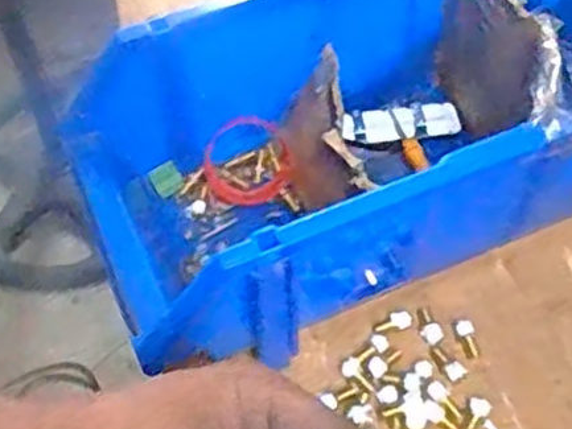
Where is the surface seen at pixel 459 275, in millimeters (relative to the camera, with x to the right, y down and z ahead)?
(131, 45, 659)

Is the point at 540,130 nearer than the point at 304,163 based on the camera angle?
Yes

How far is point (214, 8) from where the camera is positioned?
585 mm

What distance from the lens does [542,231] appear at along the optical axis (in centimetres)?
67.9

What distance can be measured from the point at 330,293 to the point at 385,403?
0.091 meters

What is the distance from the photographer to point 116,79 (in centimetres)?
59.0

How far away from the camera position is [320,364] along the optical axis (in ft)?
2.030

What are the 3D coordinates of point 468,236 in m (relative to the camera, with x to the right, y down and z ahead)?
(0.138, 0.016, 0.655)

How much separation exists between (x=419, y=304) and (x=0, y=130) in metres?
1.228

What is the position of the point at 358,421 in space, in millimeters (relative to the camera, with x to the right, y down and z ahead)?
(49, 140, 594)

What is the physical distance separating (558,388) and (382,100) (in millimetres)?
272

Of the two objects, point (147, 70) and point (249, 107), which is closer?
point (147, 70)

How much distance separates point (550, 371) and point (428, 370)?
3.60 inches

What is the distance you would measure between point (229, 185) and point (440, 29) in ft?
0.697

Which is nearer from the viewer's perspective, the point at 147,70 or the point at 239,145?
the point at 147,70

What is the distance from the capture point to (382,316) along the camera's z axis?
2.096 ft

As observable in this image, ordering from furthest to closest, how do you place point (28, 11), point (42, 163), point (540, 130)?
point (28, 11) → point (42, 163) → point (540, 130)

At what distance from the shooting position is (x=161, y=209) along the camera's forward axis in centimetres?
68.2

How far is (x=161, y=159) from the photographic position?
67.1cm

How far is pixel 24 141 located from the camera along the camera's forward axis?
5.361ft

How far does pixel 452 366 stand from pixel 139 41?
0.313 metres

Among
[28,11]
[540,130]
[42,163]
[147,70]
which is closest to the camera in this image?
[540,130]

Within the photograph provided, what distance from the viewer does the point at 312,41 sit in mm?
636
